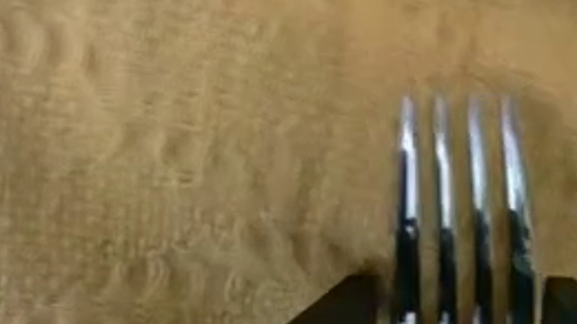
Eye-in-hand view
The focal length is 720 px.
From the lens, the fork located at (456,311) is about 0.10 m away.
In this image, the depth of the spot at pixel (333,316) is roughly 0.09 m.
The distance between the lens and the spot at pixel (63,180) is 0.10 m.
The distance between the lens and the spot at pixel (507,114) is 0.10 m.
The spot at pixel (531,27) is at a depth of 0.10 m.
From the look of it, the spot at pixel (316,98) is 0.10 m from the camera.
